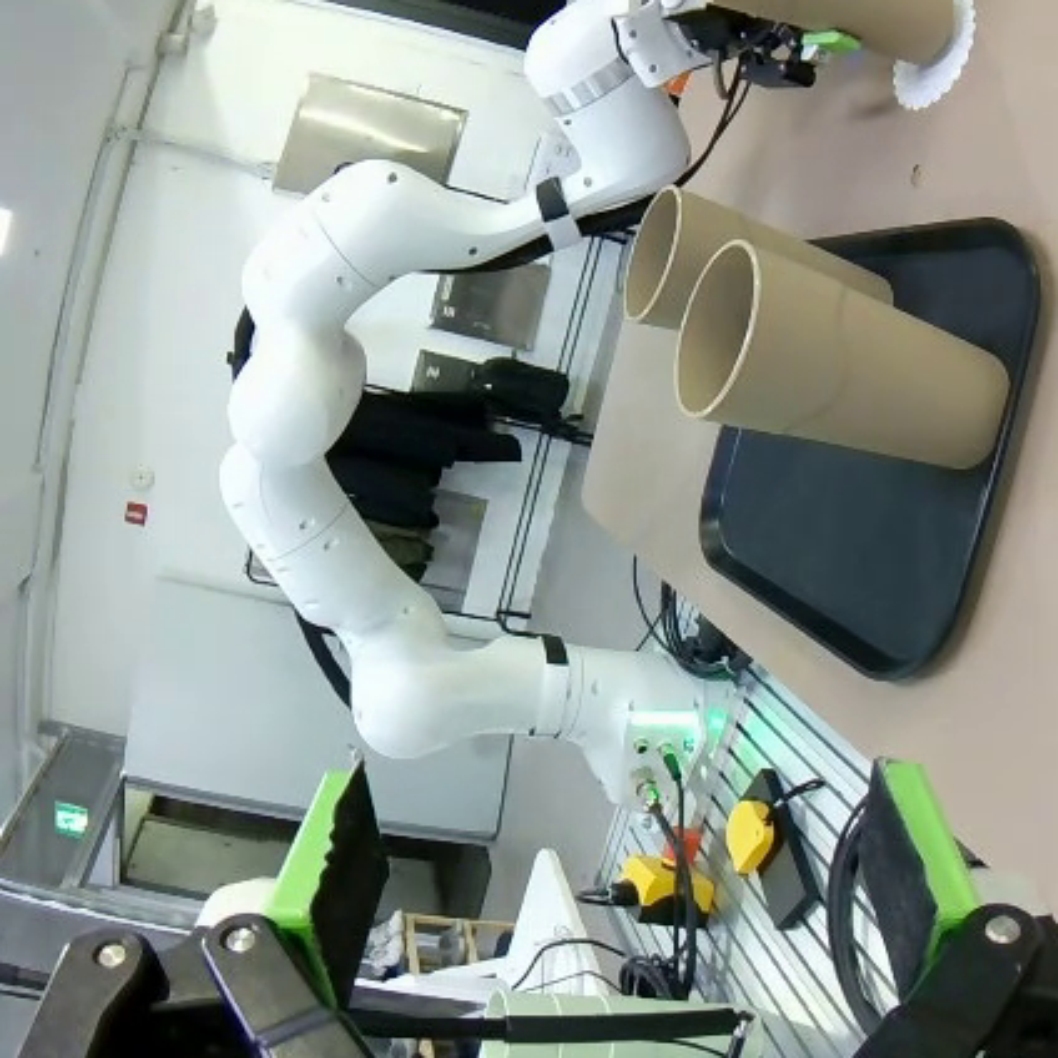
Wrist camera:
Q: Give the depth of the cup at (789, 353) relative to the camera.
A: 38.2 cm
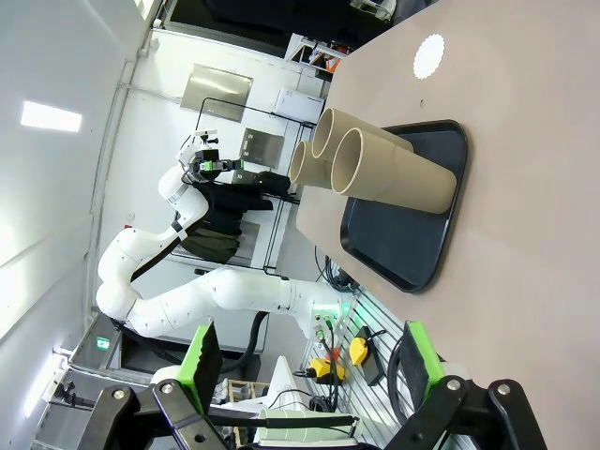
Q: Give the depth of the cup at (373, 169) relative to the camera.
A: 38.3 cm
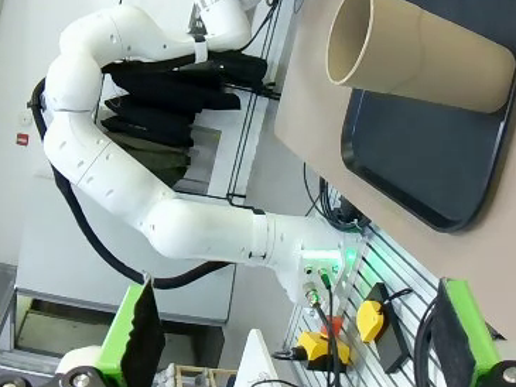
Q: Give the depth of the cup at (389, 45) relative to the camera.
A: 38.1 cm
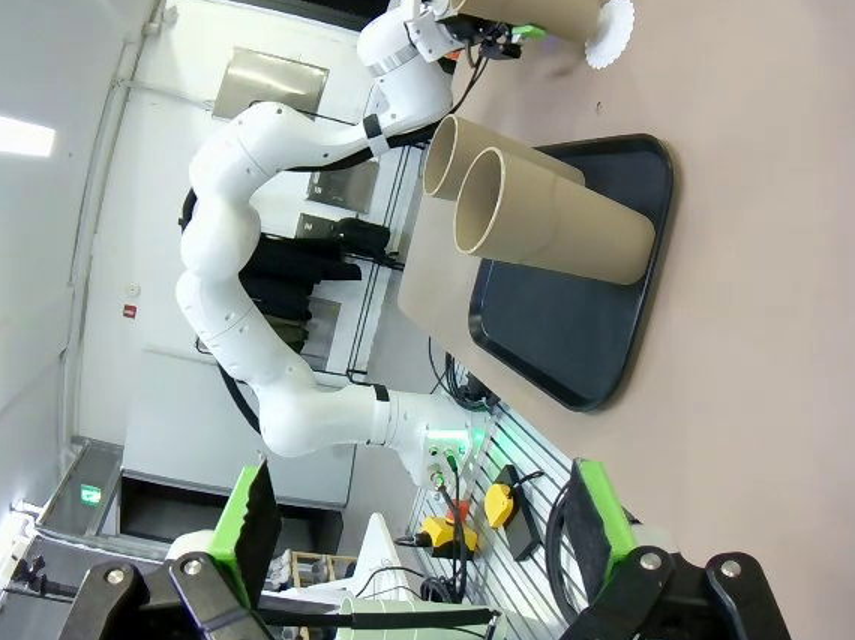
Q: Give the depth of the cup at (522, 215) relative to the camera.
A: 38.2 cm
